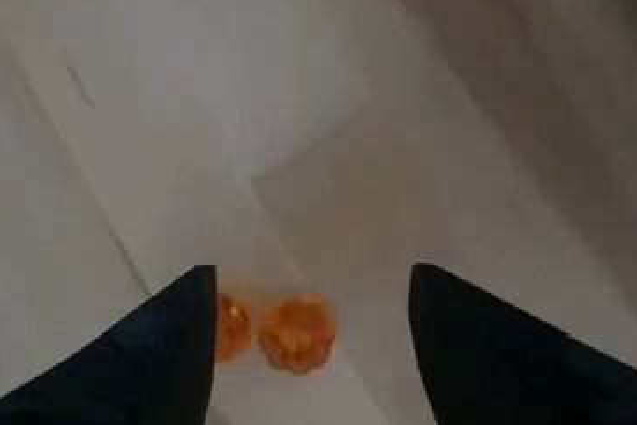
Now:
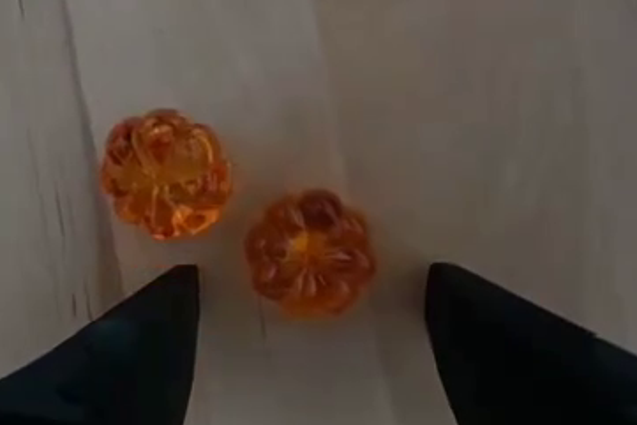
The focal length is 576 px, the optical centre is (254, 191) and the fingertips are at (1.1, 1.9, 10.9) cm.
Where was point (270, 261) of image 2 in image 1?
[275, 352]
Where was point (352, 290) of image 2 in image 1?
[326, 348]
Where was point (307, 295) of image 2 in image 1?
[303, 365]
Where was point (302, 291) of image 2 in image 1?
[299, 364]
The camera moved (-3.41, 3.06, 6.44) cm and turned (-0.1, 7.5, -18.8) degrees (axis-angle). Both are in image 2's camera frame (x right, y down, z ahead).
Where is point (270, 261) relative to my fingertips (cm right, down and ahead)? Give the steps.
In image 1: (275, 352)
Lens distortion: small
Corrected for the turn = (275, 352) rotated by (0.1, -7.5, 18.8) degrees = (147, 338)
Parallax in x = 147 - 270 = -123 px
Pixels from centre = 147 - 254 = -107 px
Depth = (focal length · move right - pixels from centre · move ahead) / parallax = (576 · (-3.41) - (-107) · 6.44) / (-123) = (-1964.16 - (-689.08)) / (-123) = -1275.08 / (-123) = 10.4 cm
Right of the camera = (x - centre x) · depth / focal length = (270 - 254) · 10.4 / 576 = 0.3 cm
Down from the camera = (y - centre y) · depth / focal length = (261 - 191) · 10.4 / 576 = 1.3 cm
Offset = (right, down, depth) - fingertips = (0.3, 1.3, 10.4) - (1.1, 1.9, 10.9) = (-0.8, -0.6, -0.5) cm
Between the fingers? yes
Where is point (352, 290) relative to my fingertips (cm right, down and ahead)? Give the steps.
In image 1: (326, 348)
Lens distortion: small
Corrected for the turn = (326, 348) rotated by (0.1, -7.5, 18.8) degrees = (198, 349)
Parallax in x = 198 - 352 = -154 px
Pixels from centre = 198 - 254 = -56 px
Depth = (focal length · move right - pixels from centre · move ahead) / parallax = (576 · (-3.41) - (-56) · 6.44) / (-154) = (-1964.16 - (-360.64)) / (-154) = -1603.52 / (-154) = 10.4 cm
Right of the camera = (x - centre x) · depth / focal length = (352 - 254) · 10.4 / 576 = 1.8 cm
Down from the camera = (y - centre y) · depth / focal length = (290 - 191) · 10.4 / 576 = 1.8 cm
Offset = (right, down, depth) - fingertips = (1.8, 1.8, 10.4) - (1.1, 1.9, 10.9) = (0.7, -0.1, -0.5) cm
Between the fingers? yes
